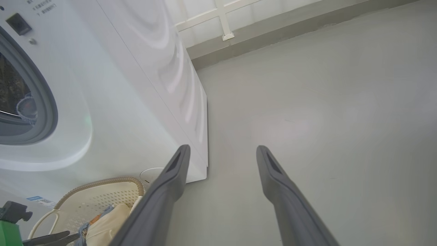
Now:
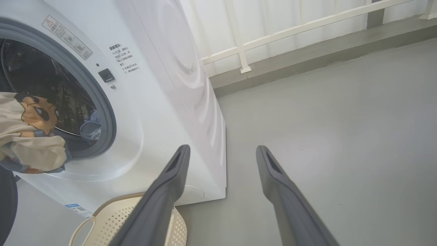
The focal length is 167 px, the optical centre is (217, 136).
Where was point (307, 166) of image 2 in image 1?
[295, 138]
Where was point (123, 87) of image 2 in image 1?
[45, 41]
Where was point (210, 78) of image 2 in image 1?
[188, 46]
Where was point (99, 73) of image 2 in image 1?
[8, 21]
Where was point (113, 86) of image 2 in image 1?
[33, 41]
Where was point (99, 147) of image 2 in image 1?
[41, 130]
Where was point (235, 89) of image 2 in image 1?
[217, 59]
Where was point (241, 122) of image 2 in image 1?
[224, 95]
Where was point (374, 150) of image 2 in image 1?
[368, 118]
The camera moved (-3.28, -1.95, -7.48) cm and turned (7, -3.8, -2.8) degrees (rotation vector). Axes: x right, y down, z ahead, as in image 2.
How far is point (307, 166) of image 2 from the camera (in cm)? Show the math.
In image 1: (295, 138)
Lens distortion: small
Without the rotation = (295, 138) rotated by (-7, 3.8, 2.8) degrees = (309, 163)
Disparity in y = 163 - 166 = -3 px, too small to triangulate
Depth ≈ 55.5 cm
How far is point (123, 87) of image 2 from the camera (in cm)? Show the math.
In image 1: (45, 41)
Lens distortion: too large to triangulate
Depth ≈ 32.4 cm
